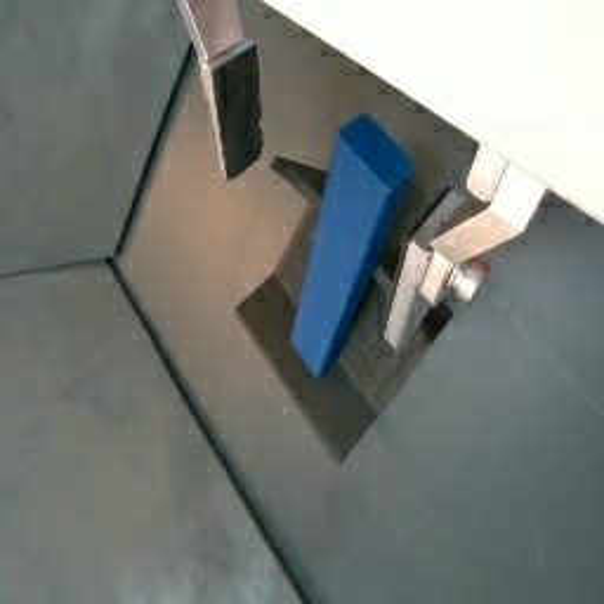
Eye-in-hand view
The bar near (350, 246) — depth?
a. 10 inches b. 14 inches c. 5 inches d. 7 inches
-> d
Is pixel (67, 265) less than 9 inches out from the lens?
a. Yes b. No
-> b
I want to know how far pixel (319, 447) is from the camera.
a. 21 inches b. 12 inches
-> b
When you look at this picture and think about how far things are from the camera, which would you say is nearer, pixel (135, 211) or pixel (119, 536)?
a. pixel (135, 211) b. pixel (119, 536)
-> b
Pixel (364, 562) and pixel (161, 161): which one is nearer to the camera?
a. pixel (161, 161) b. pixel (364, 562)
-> b
